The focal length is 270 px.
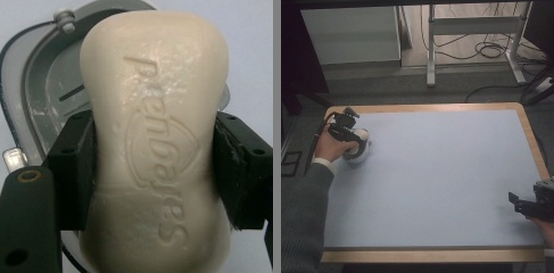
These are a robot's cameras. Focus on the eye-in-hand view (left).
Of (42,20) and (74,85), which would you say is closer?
(74,85)

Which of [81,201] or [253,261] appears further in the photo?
[253,261]

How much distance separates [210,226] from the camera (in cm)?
7.7

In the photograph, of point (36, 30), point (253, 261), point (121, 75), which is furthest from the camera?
point (253, 261)

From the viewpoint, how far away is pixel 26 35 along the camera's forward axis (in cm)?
12.2

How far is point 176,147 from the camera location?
7.2 cm

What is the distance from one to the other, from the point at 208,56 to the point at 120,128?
31 millimetres

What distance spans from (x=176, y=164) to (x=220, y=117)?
0.099 ft

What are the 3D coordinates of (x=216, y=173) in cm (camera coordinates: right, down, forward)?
(2.5, 1.2, 8.5)

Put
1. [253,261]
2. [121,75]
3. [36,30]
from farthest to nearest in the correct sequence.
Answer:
[253,261]
[36,30]
[121,75]

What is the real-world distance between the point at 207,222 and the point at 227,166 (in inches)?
0.67

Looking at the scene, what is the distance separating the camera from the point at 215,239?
0.078m

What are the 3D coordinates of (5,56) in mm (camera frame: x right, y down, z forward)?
(-55, -33, 112)

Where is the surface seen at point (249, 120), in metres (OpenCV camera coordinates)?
(0.070, -0.010, 0.167)

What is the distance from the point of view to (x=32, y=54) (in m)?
0.130

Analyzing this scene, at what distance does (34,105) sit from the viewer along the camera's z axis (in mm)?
137

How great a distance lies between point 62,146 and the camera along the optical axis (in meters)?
0.074

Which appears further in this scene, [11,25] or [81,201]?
[11,25]

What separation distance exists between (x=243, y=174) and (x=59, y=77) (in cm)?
10.8

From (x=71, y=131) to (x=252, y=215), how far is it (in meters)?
0.057

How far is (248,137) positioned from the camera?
78 mm

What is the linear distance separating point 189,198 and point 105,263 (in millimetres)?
31

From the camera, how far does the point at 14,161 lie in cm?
10.0
